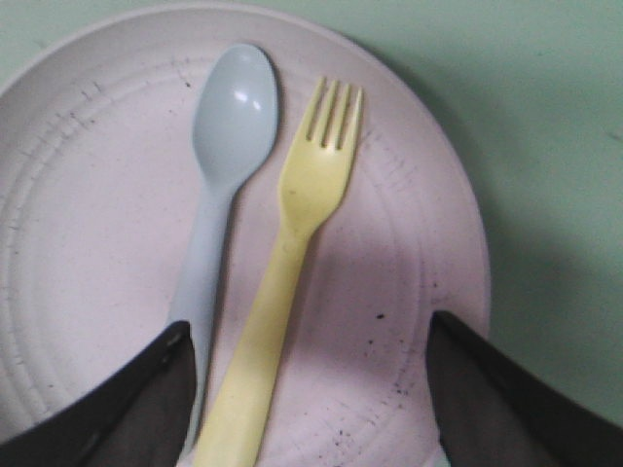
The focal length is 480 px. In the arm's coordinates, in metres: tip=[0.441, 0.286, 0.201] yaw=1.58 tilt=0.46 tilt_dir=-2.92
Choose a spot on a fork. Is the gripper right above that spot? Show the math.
Fork: pixel (314, 177)
Spot straight below the gripper: (338, 320)
Offset right in the picture: about -0.006 m
Offset up in the picture: about 0.055 m
Picture right, in the arm's axes = (cos(yaw), sin(yaw)) = (cos(1.58), sin(1.58)) = (-0.009, 1.000)
Picture up, in the arm's axes = (-sin(yaw), cos(yaw)) = (-1.000, -0.009)
Move = offset right * picture right + offset up * picture up = -0.006 * (-0.009, 1.000) + 0.055 * (-1.000, -0.009) = (-0.055, -0.006) m
Goal = tip + move = (0.441, 0.286) + (-0.055, -0.006) = (0.386, 0.280) m
Distance to move = sqrt((-0.055)^2 + (-0.006)^2) = 0.055 m
Lined up (within 0.02 m)? 0.055 >= 0.02, so no
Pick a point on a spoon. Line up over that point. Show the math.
Spoon: pixel (235, 130)
Spot straight below the gripper: (338, 320)
Offset right in the picture: about -0.035 m
Offset up in the picture: about 0.073 m
Picture right, in the arm's axes = (cos(yaw), sin(yaw)) = (cos(1.58), sin(1.58)) = (-0.009, 1.000)
Picture up, in the arm's axes = (-sin(yaw), cos(yaw)) = (-1.000, -0.009)
Move = offset right * picture right + offset up * picture up = -0.035 * (-0.009, 1.000) + 0.073 * (-1.000, -0.009) = (-0.073, -0.036) m
Goal = tip + move = (0.441, 0.286) + (-0.073, -0.036) = (0.368, 0.250) m
Distance to move = sqrt((-0.073)^2 + (-0.036)^2) = 0.081 m
Lined up before moving (within 0.02 m)? 0.081 >= 0.02, so no
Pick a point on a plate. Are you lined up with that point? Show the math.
Plate: pixel (100, 177)
Spot straight below the gripper: (338, 320)
Offset right in the picture: about -0.091 m
Offset up in the picture: about 0.059 m
Picture right, in the arm's axes = (cos(yaw), sin(yaw)) = (cos(1.58), sin(1.58)) = (-0.009, 1.000)
Picture up, in the arm's axes = (-sin(yaw), cos(yaw)) = (-1.000, -0.009)
Move = offset right * picture right + offset up * picture up = -0.091 * (-0.009, 1.000) + 0.059 * (-1.000, -0.009) = (-0.058, -0.092) m
Goal = tip + move = (0.441, 0.286) + (-0.058, -0.092) = (0.383, 0.194) m
Distance to move = sqrt((-0.058)^2 + (-0.092)^2) = 0.109 m
Lined up (within 0.02 m)? 0.109 >= 0.02, so no
